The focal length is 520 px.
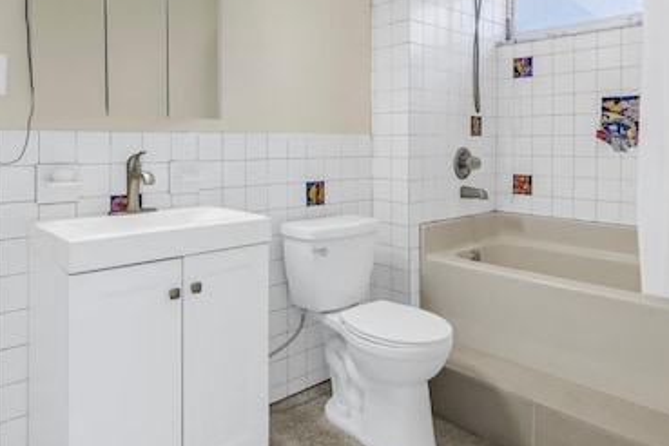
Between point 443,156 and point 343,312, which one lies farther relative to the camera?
point 443,156

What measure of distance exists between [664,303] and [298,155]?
1.43 m

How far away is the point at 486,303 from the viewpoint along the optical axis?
2.24 metres

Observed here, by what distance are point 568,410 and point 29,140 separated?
1903mm

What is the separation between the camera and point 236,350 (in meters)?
1.59

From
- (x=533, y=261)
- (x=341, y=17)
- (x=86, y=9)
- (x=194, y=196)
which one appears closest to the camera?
(x=86, y=9)

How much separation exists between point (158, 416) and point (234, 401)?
244mm

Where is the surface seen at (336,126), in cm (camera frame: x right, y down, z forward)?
(0, -45, 237)

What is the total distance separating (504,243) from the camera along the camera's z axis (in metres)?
2.88

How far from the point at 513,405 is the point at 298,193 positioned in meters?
1.15

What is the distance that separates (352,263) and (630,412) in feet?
3.49

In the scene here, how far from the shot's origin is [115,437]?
4.48 ft

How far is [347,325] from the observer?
1.94m

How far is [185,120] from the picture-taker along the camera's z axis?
6.04 ft

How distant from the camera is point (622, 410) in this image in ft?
5.90

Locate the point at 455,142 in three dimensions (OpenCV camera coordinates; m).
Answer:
(0.62, -0.42, 2.67)

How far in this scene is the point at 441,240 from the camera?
257 centimetres

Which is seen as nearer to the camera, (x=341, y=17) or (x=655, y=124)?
(x=655, y=124)

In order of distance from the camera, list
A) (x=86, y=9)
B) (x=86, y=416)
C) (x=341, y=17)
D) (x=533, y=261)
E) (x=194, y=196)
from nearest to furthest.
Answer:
1. (x=86, y=416)
2. (x=86, y=9)
3. (x=194, y=196)
4. (x=341, y=17)
5. (x=533, y=261)

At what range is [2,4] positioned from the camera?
141 cm

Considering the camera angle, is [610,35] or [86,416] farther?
[610,35]

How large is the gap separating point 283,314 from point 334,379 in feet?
1.10

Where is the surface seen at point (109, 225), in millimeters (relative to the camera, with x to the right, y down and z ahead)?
(-688, 6, 1565)
